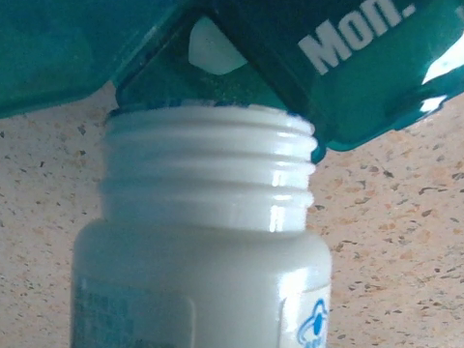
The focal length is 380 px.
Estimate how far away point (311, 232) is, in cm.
6.2
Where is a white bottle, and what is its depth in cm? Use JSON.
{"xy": [203, 275], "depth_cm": 5.0}
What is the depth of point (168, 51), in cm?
6.7
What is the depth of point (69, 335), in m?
0.238
